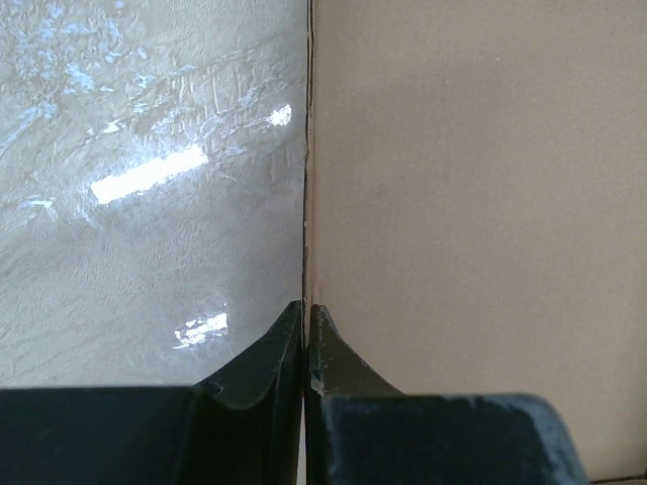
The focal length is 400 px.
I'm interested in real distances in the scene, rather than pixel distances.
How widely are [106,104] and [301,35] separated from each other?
0.241ft

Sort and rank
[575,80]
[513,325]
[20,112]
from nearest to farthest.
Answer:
[20,112]
[575,80]
[513,325]

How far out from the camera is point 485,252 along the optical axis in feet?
0.554

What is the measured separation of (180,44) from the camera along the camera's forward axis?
136 millimetres

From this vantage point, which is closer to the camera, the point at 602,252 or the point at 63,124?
the point at 63,124

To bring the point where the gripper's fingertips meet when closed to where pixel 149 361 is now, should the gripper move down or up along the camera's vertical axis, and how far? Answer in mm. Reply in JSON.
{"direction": "down", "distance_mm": 23}

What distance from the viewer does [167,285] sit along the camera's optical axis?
15.4 cm

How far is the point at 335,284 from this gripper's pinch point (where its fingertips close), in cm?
2.0

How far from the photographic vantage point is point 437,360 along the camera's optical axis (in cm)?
17.7

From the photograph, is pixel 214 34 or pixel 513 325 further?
pixel 513 325

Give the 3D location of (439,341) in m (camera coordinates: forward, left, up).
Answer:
(0.175, -0.049, -0.042)

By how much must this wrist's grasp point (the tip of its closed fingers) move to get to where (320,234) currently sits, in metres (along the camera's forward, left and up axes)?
(0.010, -0.005, 0.029)

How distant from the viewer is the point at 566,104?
15.9 centimetres

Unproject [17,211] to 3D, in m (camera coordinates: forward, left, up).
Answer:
(0.141, 0.113, 0.012)

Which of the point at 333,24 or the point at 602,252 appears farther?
the point at 602,252

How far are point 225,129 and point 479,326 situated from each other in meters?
0.136

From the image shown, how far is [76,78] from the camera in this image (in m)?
0.134

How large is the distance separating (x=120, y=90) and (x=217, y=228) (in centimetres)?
5.9

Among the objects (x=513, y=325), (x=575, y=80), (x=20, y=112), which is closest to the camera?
(x=20, y=112)

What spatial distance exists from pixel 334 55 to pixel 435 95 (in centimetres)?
4.2

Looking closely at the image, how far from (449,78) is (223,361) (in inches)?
5.72

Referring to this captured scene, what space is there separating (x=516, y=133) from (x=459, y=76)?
0.033 m

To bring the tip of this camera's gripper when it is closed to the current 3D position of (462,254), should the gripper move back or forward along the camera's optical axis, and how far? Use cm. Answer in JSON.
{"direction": "forward", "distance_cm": 1.9}

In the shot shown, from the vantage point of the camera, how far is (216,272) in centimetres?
15.6

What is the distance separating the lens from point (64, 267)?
14.8cm

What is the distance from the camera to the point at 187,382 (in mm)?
164

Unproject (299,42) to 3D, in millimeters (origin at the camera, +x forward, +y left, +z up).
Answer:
(141, 11, 73)
